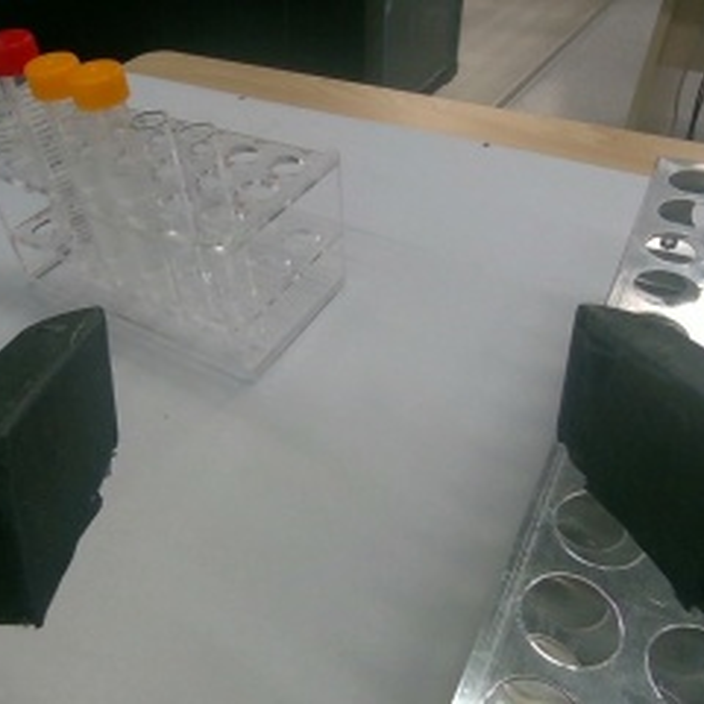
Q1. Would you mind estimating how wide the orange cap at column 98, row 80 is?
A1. about 2.0 centimeters

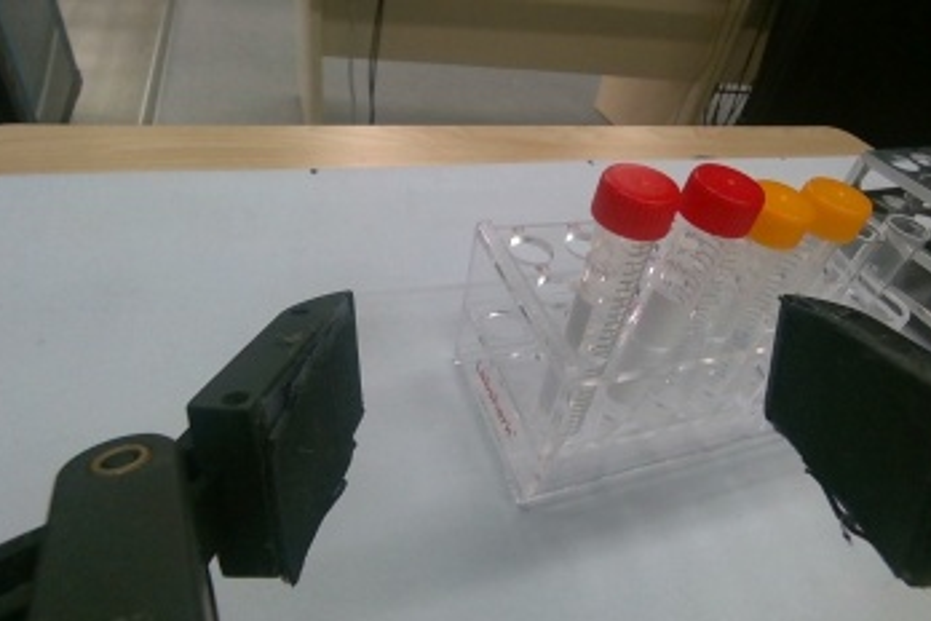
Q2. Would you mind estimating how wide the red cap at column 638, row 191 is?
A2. about 2.0 centimeters

